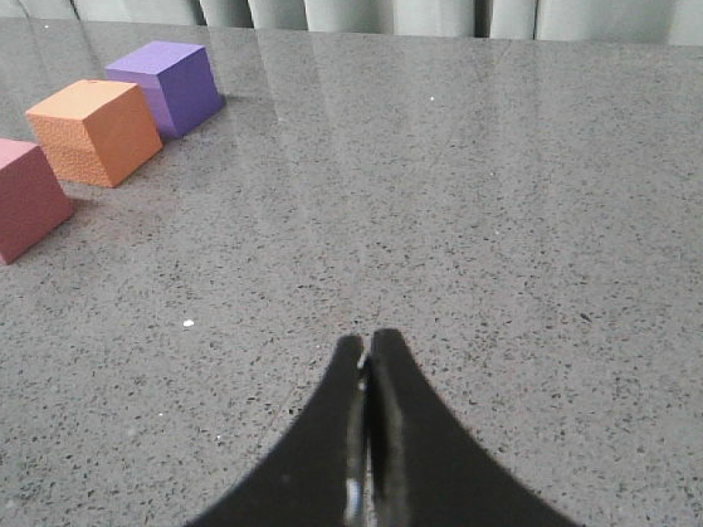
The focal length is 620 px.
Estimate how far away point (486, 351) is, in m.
0.30
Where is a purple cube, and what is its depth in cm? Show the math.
Location: (174, 77)
Edge pixels: (143, 45), (199, 123)
Size in the image = √((199 − 143)² + (123 − 45)²) = 96 px
Real size ≈ 8.3 cm
Depth = focal length × real size / size in the image = 620 × 8.3 / 96 = 53.6 cm
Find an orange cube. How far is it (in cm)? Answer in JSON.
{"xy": [96, 127], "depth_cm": 45.4}
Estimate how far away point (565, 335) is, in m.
0.31
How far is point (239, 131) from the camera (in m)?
0.53
